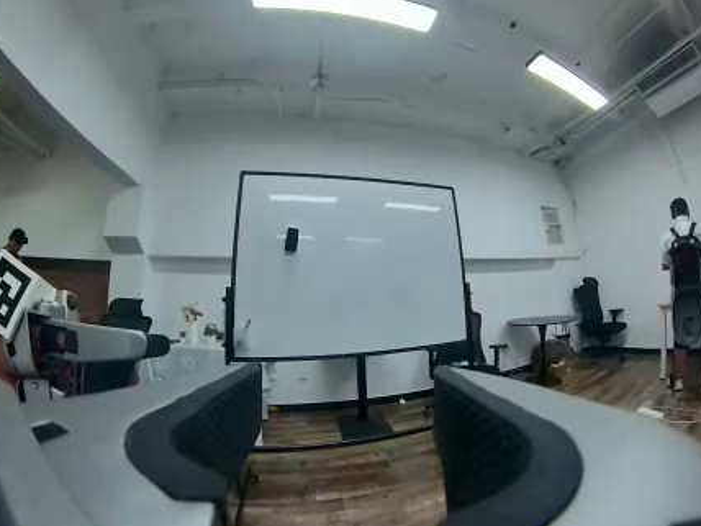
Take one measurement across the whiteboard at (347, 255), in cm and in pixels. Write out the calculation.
Physical size ≈ 94.2 cm
Opposite edges: (346, 177), (350, 355)
Apparent size = √((350 − 346)² + (355 − 177)²) = 178 px
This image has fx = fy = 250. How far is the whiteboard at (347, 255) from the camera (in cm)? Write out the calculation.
Depth = focal length × physical size ÷ apparent size = 250 × 94.2 ÷ 178 = 132.3 cm
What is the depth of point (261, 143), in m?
2.63
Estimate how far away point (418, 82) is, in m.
2.51
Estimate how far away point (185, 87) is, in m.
2.16
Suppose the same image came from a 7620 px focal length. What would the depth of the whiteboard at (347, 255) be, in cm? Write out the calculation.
Depth = focal length × physical size ÷ apparent size = 7620 × 94.2 ÷ 178 = 4032.6 cm
